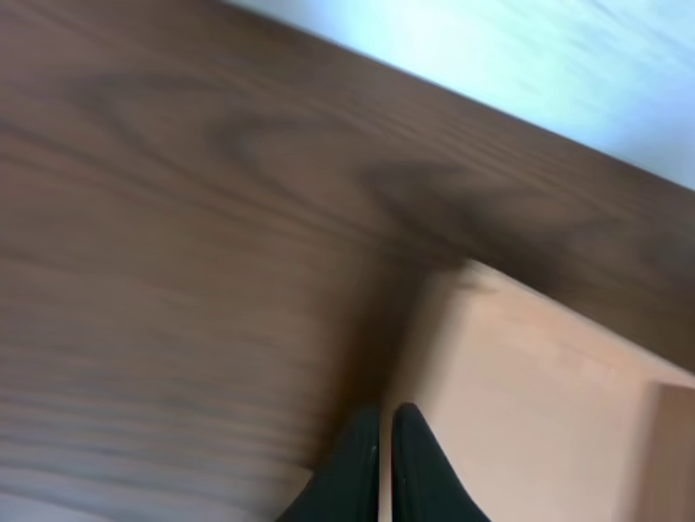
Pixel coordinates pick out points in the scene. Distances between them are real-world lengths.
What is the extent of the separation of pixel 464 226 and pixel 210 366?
23.1cm

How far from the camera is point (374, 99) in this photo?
0.383m

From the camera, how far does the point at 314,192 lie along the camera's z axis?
14.00 inches

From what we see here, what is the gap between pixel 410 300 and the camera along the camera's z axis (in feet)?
1.227

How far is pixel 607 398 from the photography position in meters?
0.297

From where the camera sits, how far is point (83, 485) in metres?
0.282

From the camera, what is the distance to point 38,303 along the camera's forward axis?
0.936ft

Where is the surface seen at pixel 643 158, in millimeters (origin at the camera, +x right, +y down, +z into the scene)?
(318, -110, 479)

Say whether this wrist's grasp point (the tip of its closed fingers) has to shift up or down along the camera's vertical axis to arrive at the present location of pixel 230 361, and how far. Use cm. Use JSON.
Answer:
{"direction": "down", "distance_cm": 3.3}

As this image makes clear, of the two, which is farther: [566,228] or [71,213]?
[566,228]

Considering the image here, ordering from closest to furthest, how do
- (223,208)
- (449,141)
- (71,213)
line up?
(71,213) → (223,208) → (449,141)

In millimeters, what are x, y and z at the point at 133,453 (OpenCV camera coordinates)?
(-129, 116, 293)

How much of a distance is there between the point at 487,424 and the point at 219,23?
32.5 cm

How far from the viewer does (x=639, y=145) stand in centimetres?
45.6

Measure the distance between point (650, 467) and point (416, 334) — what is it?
18.4 cm

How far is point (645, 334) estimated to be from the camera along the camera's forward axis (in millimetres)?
470

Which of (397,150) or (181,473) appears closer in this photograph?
(181,473)

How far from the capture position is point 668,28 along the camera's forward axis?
1.013 ft

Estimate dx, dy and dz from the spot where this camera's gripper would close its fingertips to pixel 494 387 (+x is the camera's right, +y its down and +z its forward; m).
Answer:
(0.080, 0.041, 0.175)

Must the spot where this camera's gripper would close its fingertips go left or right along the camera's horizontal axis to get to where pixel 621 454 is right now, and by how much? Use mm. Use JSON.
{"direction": "right", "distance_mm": 177}

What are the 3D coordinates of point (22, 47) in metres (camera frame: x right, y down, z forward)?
(-0.196, -0.129, 0.298)

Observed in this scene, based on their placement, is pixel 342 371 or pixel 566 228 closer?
pixel 342 371

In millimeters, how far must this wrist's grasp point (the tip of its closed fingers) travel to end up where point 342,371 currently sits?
256

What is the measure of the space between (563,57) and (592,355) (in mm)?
228

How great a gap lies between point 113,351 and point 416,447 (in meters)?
0.271

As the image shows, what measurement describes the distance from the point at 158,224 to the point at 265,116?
0.108 metres

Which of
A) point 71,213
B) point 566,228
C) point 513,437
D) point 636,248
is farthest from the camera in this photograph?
point 636,248
